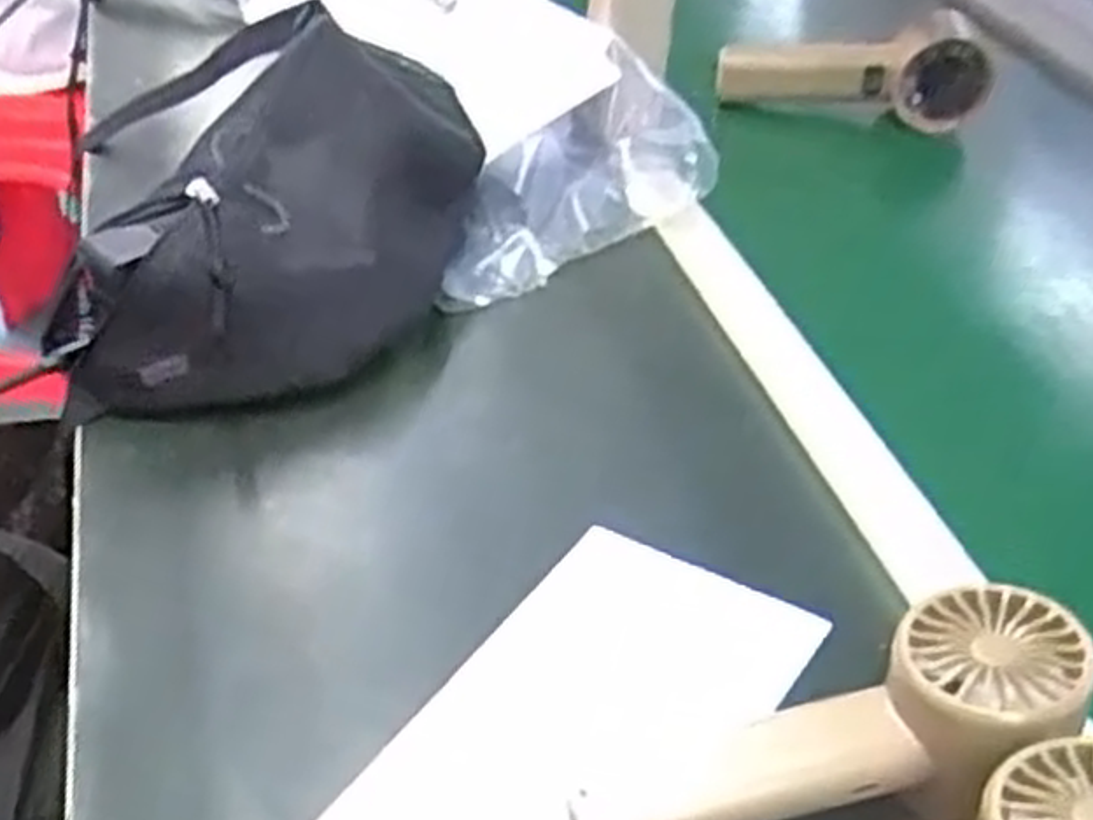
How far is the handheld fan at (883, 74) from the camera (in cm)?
79.8
